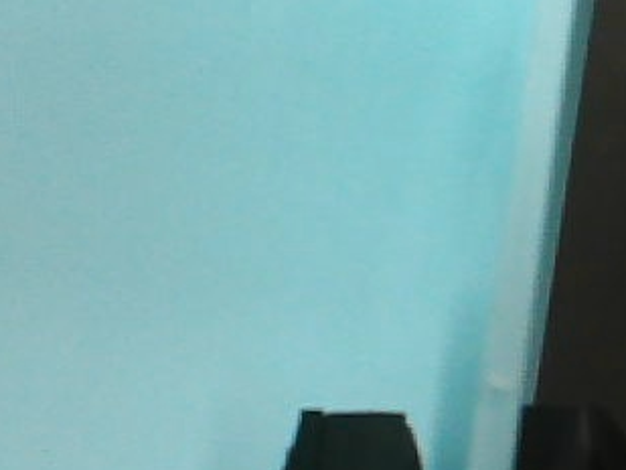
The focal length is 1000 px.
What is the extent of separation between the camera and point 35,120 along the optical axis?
0.747 ft

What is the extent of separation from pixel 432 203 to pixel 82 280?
0.246ft

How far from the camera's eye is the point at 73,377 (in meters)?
0.22

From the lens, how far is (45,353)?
221 mm

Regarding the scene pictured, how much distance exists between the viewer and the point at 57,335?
0.724 ft

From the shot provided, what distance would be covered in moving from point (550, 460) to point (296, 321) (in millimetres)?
117

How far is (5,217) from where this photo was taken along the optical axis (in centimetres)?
22.5

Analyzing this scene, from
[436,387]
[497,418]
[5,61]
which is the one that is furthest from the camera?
[5,61]

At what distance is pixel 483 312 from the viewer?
214 mm

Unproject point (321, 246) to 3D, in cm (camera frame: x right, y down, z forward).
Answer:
(0.2, 0.3, 21.7)

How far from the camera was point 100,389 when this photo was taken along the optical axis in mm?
220

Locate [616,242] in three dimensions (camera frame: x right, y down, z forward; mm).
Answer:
(169, 5, 551)

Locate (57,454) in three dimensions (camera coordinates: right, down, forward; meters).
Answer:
(-0.052, 0.045, 0.221)

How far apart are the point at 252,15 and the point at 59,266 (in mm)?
68

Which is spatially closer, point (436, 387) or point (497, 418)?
point (497, 418)

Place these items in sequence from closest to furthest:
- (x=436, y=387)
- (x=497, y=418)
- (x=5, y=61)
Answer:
(x=497, y=418) < (x=436, y=387) < (x=5, y=61)

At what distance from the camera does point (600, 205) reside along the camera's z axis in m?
0.56

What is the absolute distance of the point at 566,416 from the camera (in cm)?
11.0

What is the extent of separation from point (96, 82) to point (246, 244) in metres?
0.05

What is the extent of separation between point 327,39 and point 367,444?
13.2 centimetres

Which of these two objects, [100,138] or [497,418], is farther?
[100,138]

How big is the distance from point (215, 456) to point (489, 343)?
114 mm
